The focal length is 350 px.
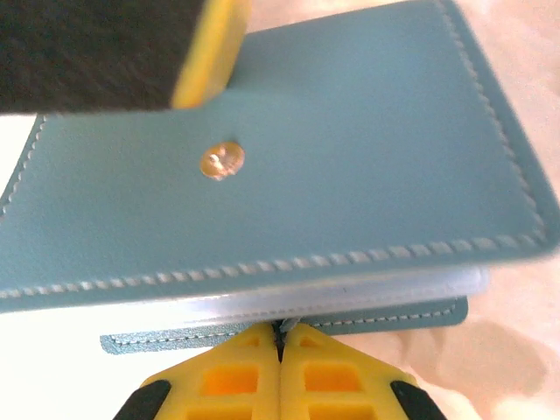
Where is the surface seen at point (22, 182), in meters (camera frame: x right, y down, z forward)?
(-0.057, -0.007, 0.075)

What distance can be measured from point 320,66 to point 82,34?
0.051m

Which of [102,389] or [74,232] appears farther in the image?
[102,389]

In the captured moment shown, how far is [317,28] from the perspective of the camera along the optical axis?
0.081m

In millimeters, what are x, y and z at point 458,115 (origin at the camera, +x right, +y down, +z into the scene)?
(32, -18, 61)

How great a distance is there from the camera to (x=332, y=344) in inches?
3.04

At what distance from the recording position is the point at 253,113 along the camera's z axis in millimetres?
71

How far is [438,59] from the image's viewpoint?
0.068 m

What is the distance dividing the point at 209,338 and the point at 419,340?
6.0cm

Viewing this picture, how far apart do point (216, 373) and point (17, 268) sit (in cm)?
4.3

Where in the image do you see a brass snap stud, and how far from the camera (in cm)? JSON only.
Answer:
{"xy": [221, 161], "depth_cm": 6.6}

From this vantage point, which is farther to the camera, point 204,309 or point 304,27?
point 304,27

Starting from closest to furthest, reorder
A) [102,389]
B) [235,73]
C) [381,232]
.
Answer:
[381,232], [235,73], [102,389]

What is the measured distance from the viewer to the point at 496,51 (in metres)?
0.093

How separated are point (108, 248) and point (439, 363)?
0.093 metres

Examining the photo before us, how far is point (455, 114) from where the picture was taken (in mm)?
61

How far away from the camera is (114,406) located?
4.34 inches

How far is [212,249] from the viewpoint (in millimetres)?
58
